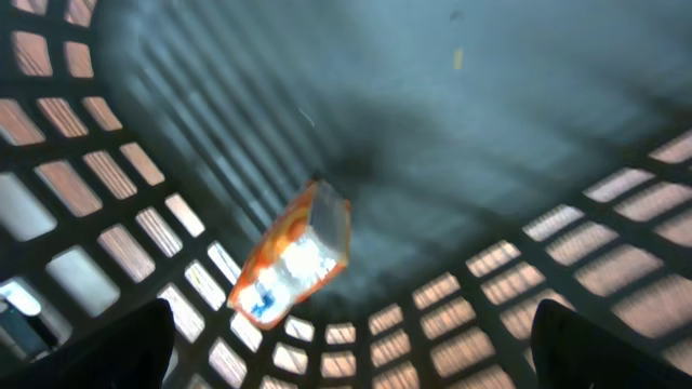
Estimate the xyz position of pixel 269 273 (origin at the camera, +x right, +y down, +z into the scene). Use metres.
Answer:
(-0.031, 0.031, 0.138)

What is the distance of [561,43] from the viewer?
18.8cm

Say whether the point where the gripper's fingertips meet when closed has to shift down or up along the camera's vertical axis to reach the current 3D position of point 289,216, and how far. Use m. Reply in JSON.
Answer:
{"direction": "up", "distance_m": 0.025}

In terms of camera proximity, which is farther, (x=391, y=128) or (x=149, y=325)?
(x=391, y=128)

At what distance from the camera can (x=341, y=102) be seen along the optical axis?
0.660 feet

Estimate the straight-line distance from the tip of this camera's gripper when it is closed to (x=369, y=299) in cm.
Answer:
13.2

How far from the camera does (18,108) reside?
5.90 inches

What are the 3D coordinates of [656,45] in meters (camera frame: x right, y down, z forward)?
(0.165, -0.080, 0.186)

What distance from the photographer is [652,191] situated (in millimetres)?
159

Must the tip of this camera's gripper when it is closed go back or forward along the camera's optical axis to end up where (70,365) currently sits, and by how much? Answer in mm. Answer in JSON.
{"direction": "back", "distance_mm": 32}

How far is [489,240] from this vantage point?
0.664ft

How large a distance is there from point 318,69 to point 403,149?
6.7cm

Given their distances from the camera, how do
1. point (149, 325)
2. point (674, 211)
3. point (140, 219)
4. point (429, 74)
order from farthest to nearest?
1. point (429, 74)
2. point (140, 219)
3. point (674, 211)
4. point (149, 325)

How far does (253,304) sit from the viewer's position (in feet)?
0.46

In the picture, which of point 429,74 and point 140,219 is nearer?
point 140,219

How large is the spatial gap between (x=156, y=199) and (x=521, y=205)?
20.7 cm

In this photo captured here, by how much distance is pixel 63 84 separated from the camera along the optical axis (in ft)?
0.57

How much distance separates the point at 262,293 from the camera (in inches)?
5.50

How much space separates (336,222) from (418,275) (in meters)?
0.08

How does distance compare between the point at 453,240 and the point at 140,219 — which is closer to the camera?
the point at 140,219

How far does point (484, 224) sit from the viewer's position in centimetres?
20.9

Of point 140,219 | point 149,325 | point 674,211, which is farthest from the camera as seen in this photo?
point 140,219

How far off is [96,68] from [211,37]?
0.214 ft

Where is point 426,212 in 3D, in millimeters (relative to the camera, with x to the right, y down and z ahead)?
(48, 10, 213)

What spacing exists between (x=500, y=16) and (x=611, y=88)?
0.242 feet

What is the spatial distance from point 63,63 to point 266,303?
16.1 centimetres

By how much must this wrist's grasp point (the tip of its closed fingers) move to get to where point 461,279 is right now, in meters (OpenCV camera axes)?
(0.063, 0.012, 0.096)
